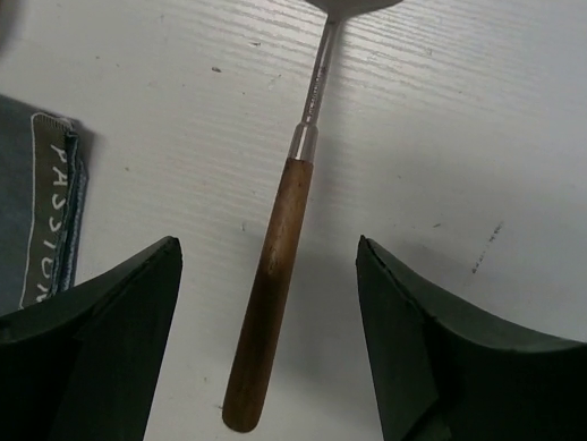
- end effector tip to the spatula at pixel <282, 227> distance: 1.4 centimeters
